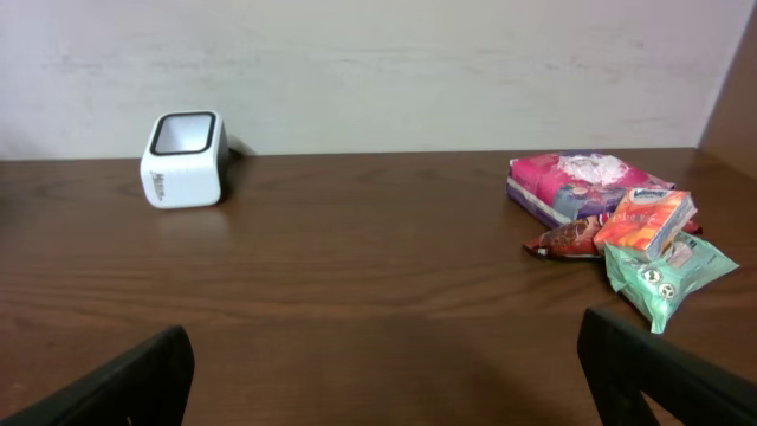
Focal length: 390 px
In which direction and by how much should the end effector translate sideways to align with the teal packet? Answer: 22.5 centimetres to the right.
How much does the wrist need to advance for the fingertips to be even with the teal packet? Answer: 18.5 centimetres.
